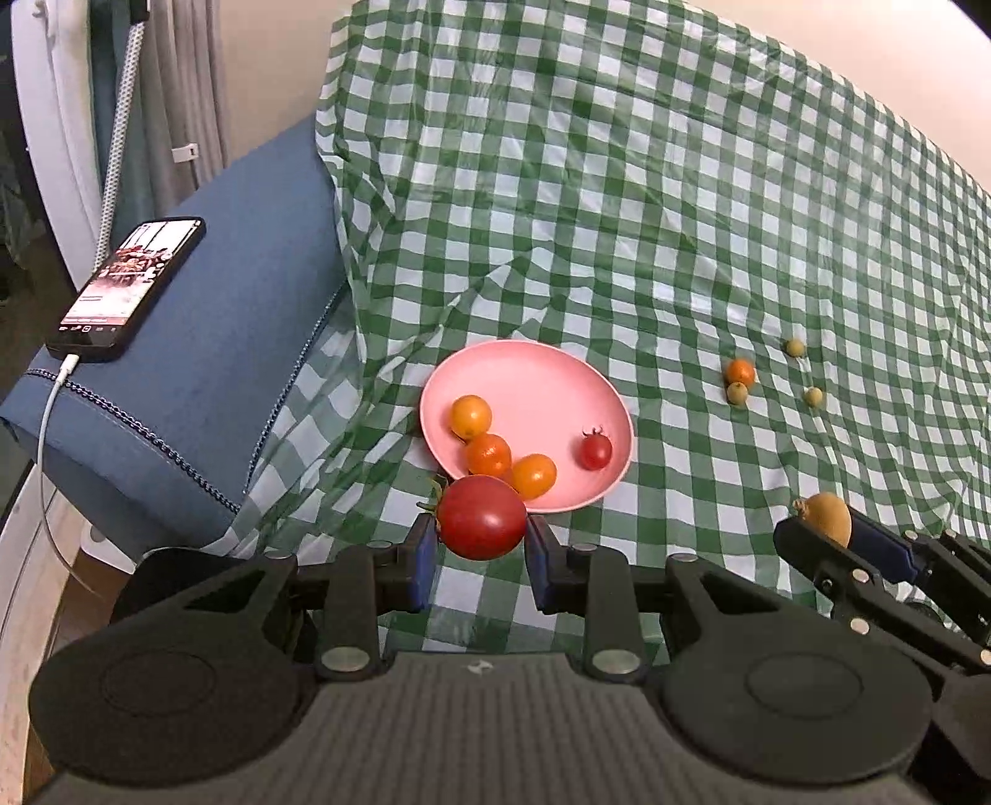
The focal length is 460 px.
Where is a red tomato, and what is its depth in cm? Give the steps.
Location: (480, 513)
Edges: (481, 475), (481, 560)
Size in the image = 560 - 475 = 85 px
Physical size ≈ 2.7 cm
Depth = focal length × physical size / size in the image = 460 × 2.7 / 85 = 14.6 cm
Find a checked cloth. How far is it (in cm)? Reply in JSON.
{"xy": [645, 188], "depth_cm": 58.6}
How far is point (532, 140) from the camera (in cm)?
57.9
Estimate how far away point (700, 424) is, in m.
0.469
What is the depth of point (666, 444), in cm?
44.6
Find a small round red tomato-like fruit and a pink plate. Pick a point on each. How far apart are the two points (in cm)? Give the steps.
Small round red tomato-like fruit: at (487, 454), depth ≈ 37.4 cm
Pink plate: at (545, 395), depth ≈ 45.9 cm
Difference across the image ≈ 7.8 cm
Depth difference = 45.9 - 37.4 = 8.5 cm
Straight-line distance = √(difference across the image² + depth difference²) = √(7.8² + 8.5²) = 11.5 cm
